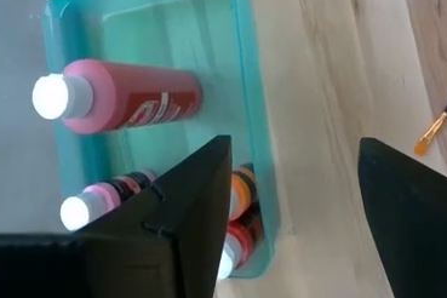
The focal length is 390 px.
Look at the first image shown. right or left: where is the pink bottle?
left
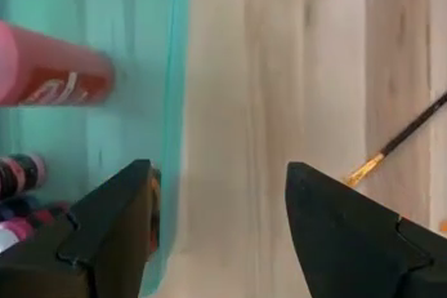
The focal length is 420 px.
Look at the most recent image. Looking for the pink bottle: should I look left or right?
left
